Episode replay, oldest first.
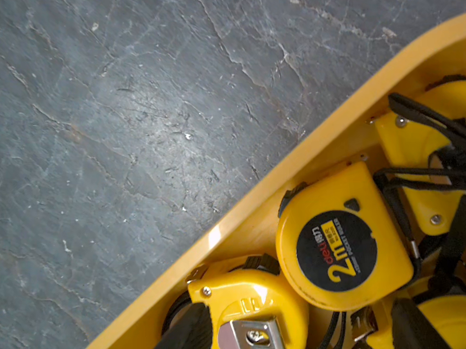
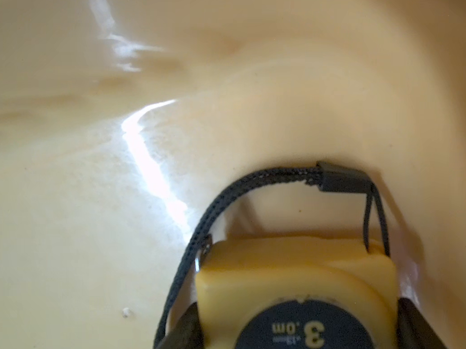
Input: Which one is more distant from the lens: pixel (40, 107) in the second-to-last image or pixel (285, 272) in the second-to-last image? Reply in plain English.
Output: Pixel (40, 107) in the second-to-last image sits farther back.
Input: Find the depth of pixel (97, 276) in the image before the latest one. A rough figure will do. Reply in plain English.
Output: Depth: 21 cm.
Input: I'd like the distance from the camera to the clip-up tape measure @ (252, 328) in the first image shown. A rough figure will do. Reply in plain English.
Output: 15 cm from the camera.
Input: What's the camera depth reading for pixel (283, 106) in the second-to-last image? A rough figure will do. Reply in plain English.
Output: It's 15 cm away.
